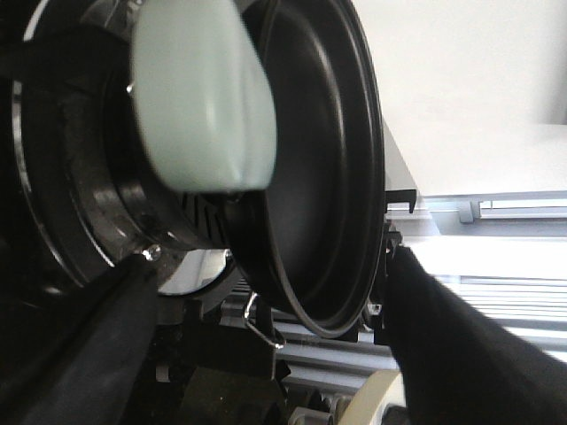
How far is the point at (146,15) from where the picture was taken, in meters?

0.063 m

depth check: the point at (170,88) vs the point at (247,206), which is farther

The point at (247,206)

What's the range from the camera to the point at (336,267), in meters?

0.250 m

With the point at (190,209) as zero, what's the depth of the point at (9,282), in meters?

-0.039 m

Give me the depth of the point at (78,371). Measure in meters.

0.073 m

